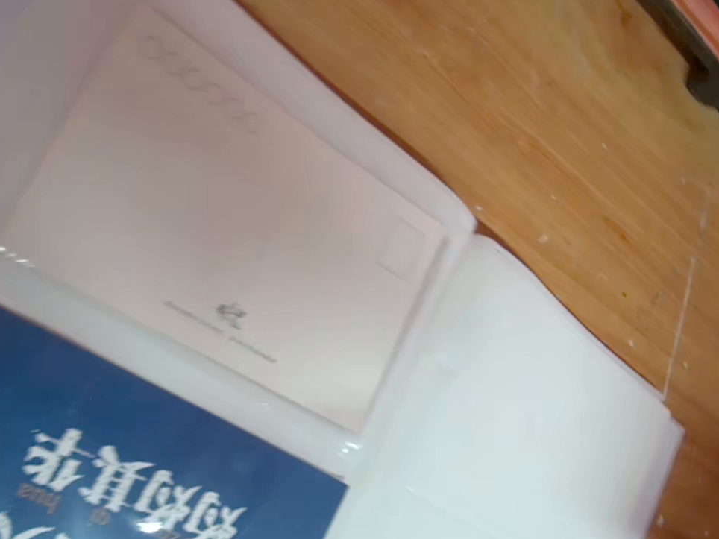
**After rotating the frame by 180°, which direction from the blue card at column 61, row 487, left or right, would you look to find the white card at column 190, row 207? Answer in JSON.**
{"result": "left"}

**Were the white card at column 190, row 207 swapped with the blue card at column 61, row 487, would the white card at column 190, row 207 move toward the left side of the frame? Answer in JSON.**
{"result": "yes"}

